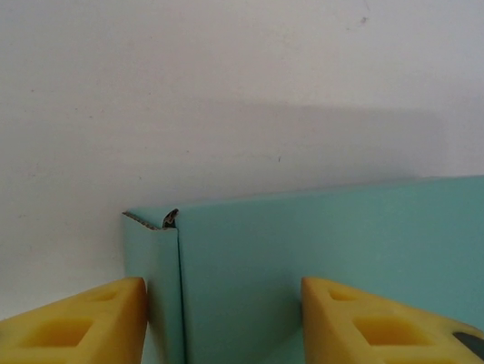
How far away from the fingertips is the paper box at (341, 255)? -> That's about 3.3 centimetres.
